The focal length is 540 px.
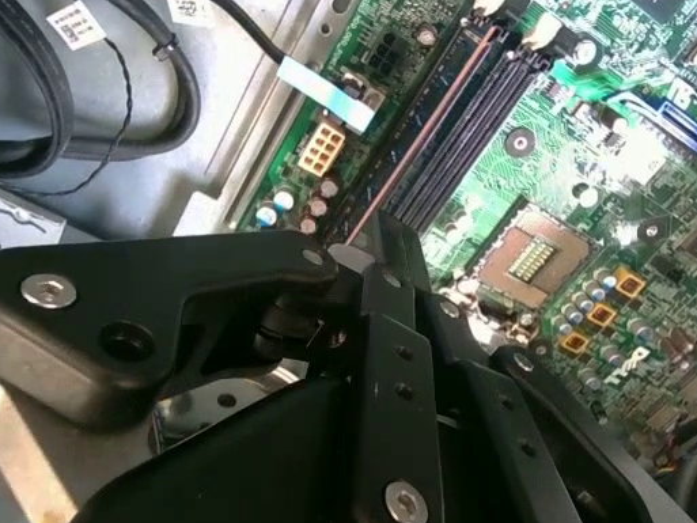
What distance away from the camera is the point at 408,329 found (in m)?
0.100

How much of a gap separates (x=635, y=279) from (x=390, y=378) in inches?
7.51

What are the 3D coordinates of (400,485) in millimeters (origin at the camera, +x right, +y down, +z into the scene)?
(6, 27, 64)

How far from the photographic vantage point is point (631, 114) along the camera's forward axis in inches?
7.98

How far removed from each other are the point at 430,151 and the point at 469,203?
0.030 metres

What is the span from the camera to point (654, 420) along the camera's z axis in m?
0.274

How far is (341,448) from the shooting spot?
73 mm

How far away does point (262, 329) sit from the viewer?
10.7 centimetres

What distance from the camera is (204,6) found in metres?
0.166

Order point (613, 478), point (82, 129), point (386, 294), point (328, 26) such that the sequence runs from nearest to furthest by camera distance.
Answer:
point (613, 478), point (386, 294), point (328, 26), point (82, 129)

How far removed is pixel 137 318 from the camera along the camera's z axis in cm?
7.4

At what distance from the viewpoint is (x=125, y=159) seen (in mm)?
216

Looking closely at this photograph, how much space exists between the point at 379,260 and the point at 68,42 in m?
0.152

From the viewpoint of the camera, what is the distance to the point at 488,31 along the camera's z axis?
15.4cm

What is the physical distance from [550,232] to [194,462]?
0.640 ft

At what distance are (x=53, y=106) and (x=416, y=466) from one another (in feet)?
0.574

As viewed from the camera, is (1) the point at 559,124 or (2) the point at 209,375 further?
(1) the point at 559,124

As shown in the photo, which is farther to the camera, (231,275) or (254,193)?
(254,193)

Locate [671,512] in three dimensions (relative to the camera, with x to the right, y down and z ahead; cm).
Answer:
(5.3, 4.1, 8.6)

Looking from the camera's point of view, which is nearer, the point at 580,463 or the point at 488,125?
the point at 580,463

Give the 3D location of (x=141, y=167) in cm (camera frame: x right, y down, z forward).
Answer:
(-8.6, -3.9, 22.7)

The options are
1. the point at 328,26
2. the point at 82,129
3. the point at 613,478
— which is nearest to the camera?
the point at 613,478

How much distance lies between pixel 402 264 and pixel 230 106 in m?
0.118
